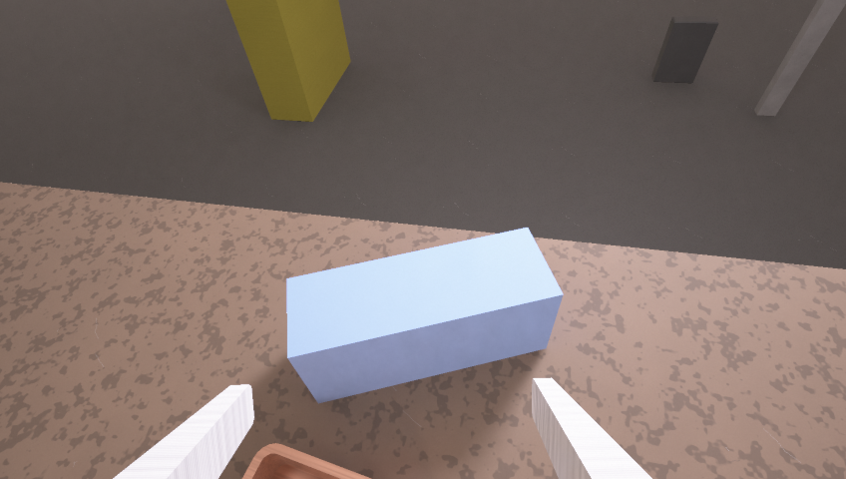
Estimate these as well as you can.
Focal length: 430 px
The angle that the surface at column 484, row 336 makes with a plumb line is 0°.
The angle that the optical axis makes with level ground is 49°.
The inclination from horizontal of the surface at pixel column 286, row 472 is 0°.
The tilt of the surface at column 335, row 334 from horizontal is 0°.
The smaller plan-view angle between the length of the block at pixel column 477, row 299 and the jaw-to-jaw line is 12°.
